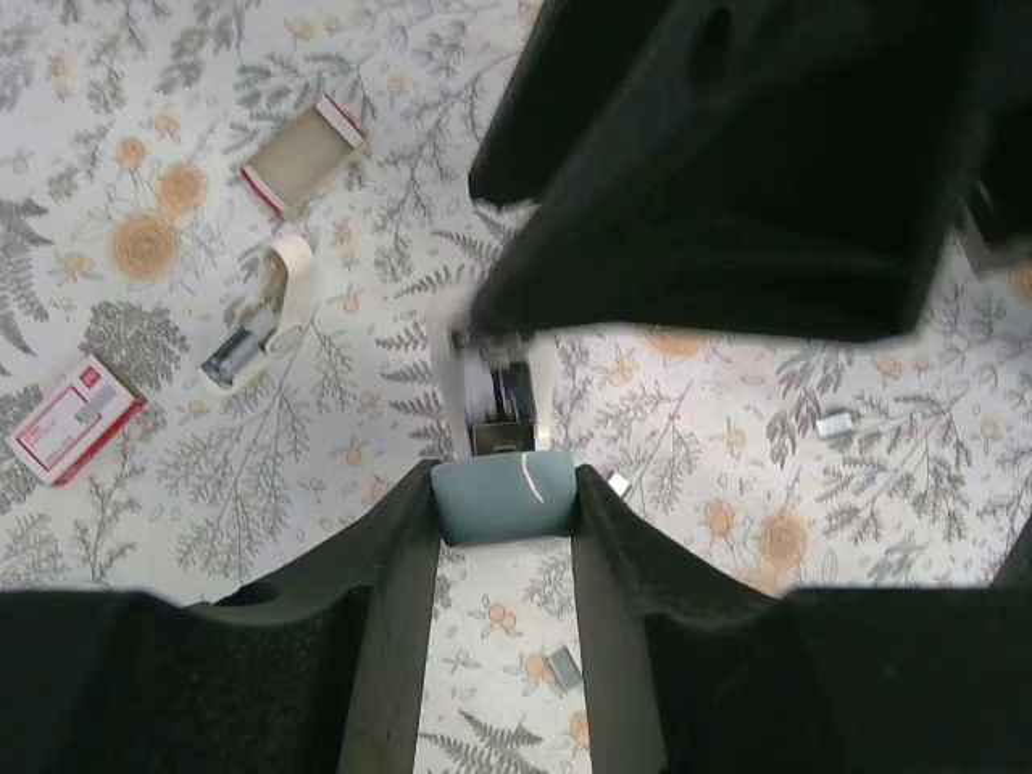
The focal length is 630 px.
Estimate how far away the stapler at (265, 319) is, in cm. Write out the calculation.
Physical size ~ 3.8 cm
Edges: (243, 307), (300, 339)
Apparent size = sqrt((300 - 243)**2 + (339 - 307)**2) = 65 px
Distance from the camera = focal length * physical size / apparent size = 630 * 3.8 / 65 = 36.8 cm
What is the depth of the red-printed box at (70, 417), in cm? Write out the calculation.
Physical size ~ 4.0 cm
Edges: (50, 397), (100, 447)
Apparent size = sqrt((100 - 50)**2 + (447 - 397)**2) = 71 px
Distance from the camera = focal length * physical size / apparent size = 630 * 4.0 / 71 = 35.5 cm
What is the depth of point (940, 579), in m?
0.36
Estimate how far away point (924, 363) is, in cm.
36.4
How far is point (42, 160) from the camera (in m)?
0.37
